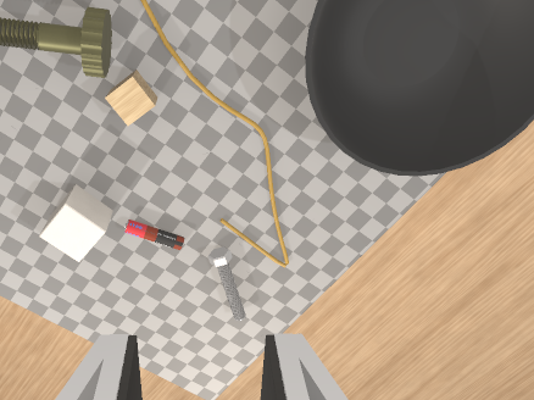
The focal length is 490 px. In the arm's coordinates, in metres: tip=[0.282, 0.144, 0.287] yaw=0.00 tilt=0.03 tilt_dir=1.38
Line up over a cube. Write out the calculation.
Cube: pixel (132, 98)
Spot straight below the gripper: (198, 71)
Error right in the image ≈ -0.040 m
Error up in the image ≈ -0.012 m
Image right, in the arm's axes = (cos(yaw), sin(yaw)) = (cos(0.00), sin(0.00)) = (1.000, 0.000)
Image up, in the arm's axes = (-sin(yaw), cos(yaw)) = (0.000, 1.000)
Move = error right × image right + error up × image up = -0.040 × (1.000, 0.000) + (-0.012) × (0.000, 1.000) = (-0.040, -0.012) m
New position = tip + move = (0.282, 0.144) + (-0.040, -0.012) = (0.242, 0.132) m
Distance to move = √((-0.040)² + (-0.012)²) = 0.042 m
Lined up already (within 0.02 m)? 0.042 ≥ 0.02, so no
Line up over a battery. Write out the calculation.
Battery: pixel (154, 234)
Spot straight below the gripper: (198, 71)
Error right in the image ≈ -0.033 m
Error up in the image ≈ -0.115 m
Image right, in the arm's axes = (cos(yaw), sin(yaw)) = (cos(0.00), sin(0.00)) = (1.000, 0.000)
Image up, in the arm's axes = (-sin(yaw), cos(yaw)) = (0.000, 1.000)
Move = error right × image right + error up × image up = -0.033 × (1.000, 0.000) + (-0.115) × (0.000, 1.000) = (-0.033, -0.115) m
New position = tip + move = (0.282, 0.144) + (-0.033, -0.115) = (0.249, 0.029) m
Distance to move = √((-0.033)² + (-0.115)²) = 0.120 m
Lined up already (within 0.02 m)? 0.120 ≥ 0.02, so no
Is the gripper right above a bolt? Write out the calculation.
Bolt: pixel (53, 37)
Spot straight below the gripper: (198, 71)
Error right in the image ≈ -0.083 m
Error up in the image ≈ 0.024 m
Image right, in the arm's axes = (cos(yaw), sin(yaw)) = (cos(0.00), sin(0.00)) = (1.000, 0.000)
Image up, in the arm's axes = (-sin(yaw), cos(yaw)) = (0.000, 1.000)
Move = error right × image right + error up × image up = -0.083 × (1.000, 0.000) + 0.024 × (0.000, 1.000) = (-0.083, 0.024) m
New position = tip + move = (0.282, 0.144) + (-0.083, 0.024) = (0.199, 0.168) m
Distance to move = √((-0.083)² + 0.024²) = 0.086 m
Lined up (within 0.02 m)? 0.086 ≥ 0.02, so no
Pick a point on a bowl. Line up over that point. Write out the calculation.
Bowl: pixel (443, 43)
Spot straight below the gripper: (198, 71)
Error right in the image ≈ 0.153 m
Error up in the image ≈ 0.017 m
Image right, in the arm's axes = (cos(yaw), sin(yaw)) = (cos(0.00), sin(0.00)) = (1.000, 0.000)
Image up, in the arm's axes = (-sin(yaw), cos(yaw)) = (0.000, 1.000)
Move = error right × image right + error up × image up = 0.153 × (1.000, 0.000) + 0.017 × (0.000, 1.000) = (0.153, 0.017) m
New position = tip + move = (0.282, 0.144) + (0.153, 0.017) = (0.435, 0.161) m
Distance to move = √(0.153² + 0.017²) = 0.154 m
Lined up already (within 0.02 m)? 0.154 ≥ 0.02, so no
